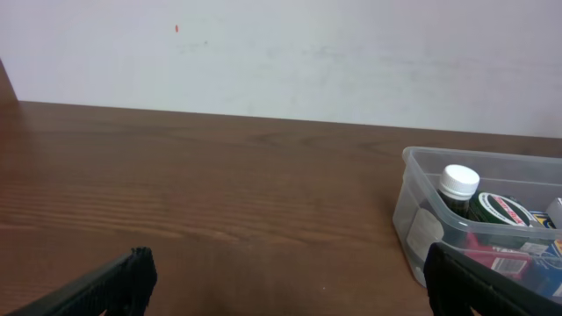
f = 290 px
left or right of the jaws: the white cap at (459, 181)

right

Left/right offset of the container at (522, 176) with respect to the end effector? Report lengths in cm. Digits only. Positive means left.

-28.1

Tell me how much farther the gripper must advance to line up with the container at (522, 176). Report lengths in cm. Digits only.

21.8

From the tips of the fingers, how far forward along the approach axis is the white cap at (459, 181)? Report lengths in cm. Digits only.

14.5

